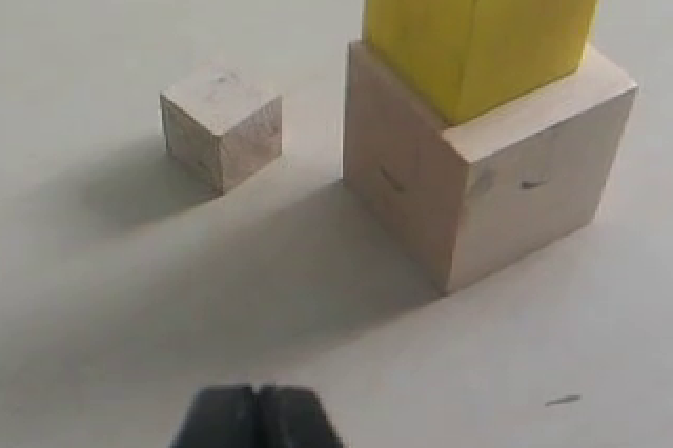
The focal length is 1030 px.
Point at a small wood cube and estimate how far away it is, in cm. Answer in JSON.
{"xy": [223, 125], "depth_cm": 44.5}
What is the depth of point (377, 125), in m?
0.421
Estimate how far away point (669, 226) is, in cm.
44.9
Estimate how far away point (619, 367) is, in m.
0.403
